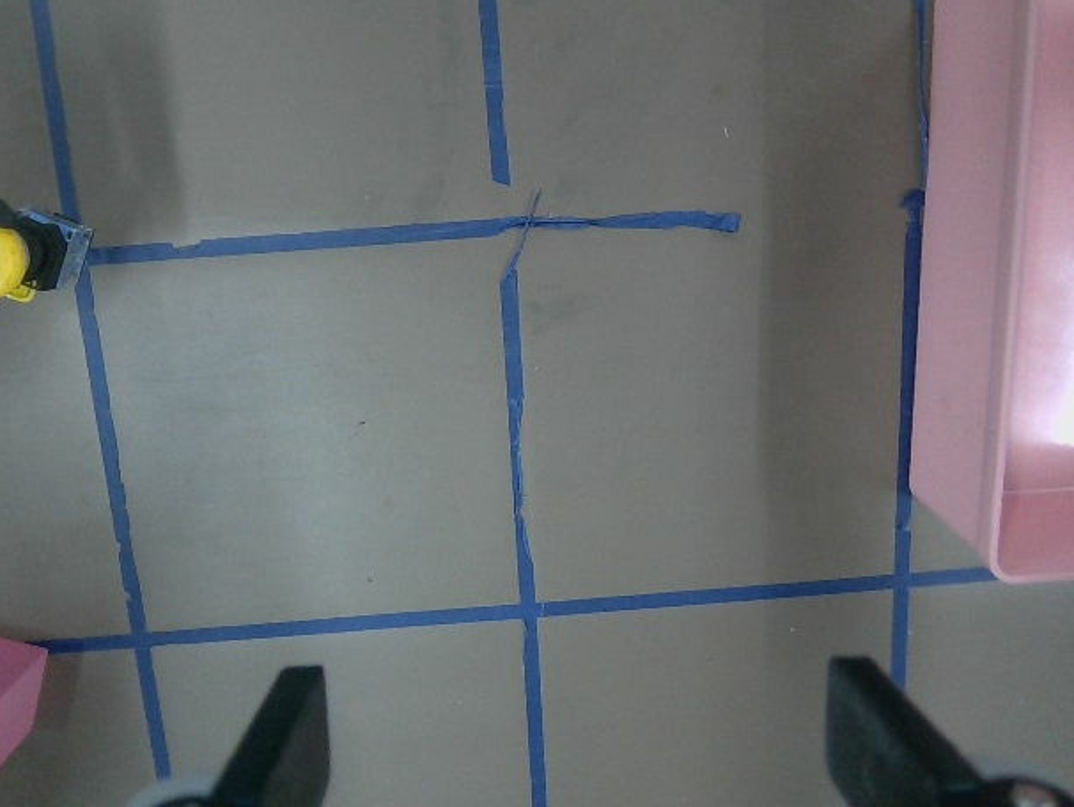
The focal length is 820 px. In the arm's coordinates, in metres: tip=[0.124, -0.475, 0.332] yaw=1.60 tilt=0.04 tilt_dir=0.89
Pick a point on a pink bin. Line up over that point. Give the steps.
Pink bin: at (993, 421)
Spot straight below the gripper: (517, 408)
Error right in the picture ≈ 0.228 m
Error up in the picture ≈ 0.001 m
Picture right, in the arm's axes = (cos(yaw), sin(yaw)) = (cos(1.60), sin(1.60)) = (-0.029, 1.000)
Picture up, in the arm's axes = (-sin(yaw), cos(yaw)) = (-1.000, -0.029)
Move = error right · picture right + error up · picture up = 0.228 · (-0.029, 1.000) + 0.001 · (-1.000, -0.029) = (-0.008, 0.228) m
Target = tip + move = (0.124, -0.475) + (-0.008, 0.228) = (0.116, -0.247) m
Distance to move = √((-0.008)² + 0.228²) = 0.228 m
Lined up before the move (within 0.02 m)? 0.228 ≥ 0.02, so no
